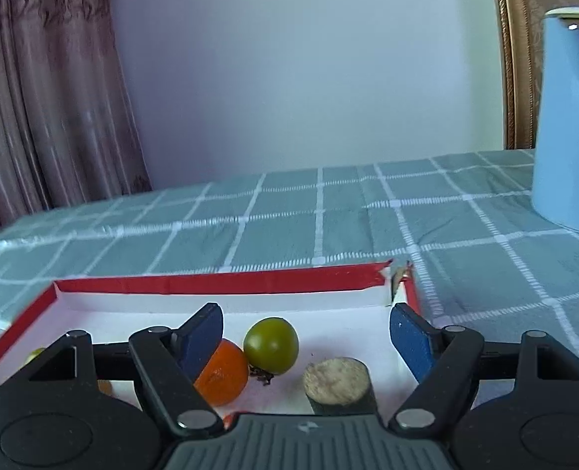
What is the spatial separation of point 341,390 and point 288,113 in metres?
1.006

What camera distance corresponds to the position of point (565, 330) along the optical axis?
202 millimetres

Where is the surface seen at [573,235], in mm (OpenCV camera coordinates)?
(291, 3, 302)

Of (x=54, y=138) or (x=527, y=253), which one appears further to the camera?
(x=54, y=138)

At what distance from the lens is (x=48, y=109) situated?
894 mm

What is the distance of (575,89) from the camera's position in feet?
0.874

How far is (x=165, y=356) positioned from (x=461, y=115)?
3.362ft

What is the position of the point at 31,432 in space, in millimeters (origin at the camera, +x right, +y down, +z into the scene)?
(-45, 34, 46)

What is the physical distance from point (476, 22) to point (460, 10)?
5.2cm

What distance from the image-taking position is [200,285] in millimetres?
291

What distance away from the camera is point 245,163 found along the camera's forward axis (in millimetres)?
1205

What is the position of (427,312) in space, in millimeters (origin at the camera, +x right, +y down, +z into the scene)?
(101, 57, 257)

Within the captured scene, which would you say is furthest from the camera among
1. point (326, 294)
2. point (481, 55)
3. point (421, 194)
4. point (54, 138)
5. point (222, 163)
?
point (222, 163)

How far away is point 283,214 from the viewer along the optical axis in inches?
17.97

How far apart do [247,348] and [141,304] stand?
0.445 feet

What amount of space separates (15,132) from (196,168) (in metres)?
0.649

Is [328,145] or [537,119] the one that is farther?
[328,145]

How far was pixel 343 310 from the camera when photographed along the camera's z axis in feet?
0.891

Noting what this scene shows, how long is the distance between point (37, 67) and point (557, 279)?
1245 mm

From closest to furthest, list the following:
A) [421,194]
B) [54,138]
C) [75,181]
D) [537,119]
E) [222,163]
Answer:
[421,194] → [537,119] → [54,138] → [75,181] → [222,163]

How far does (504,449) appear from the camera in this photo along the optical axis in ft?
0.146

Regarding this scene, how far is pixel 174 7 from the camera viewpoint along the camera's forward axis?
101.8cm

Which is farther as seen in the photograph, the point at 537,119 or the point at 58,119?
the point at 58,119
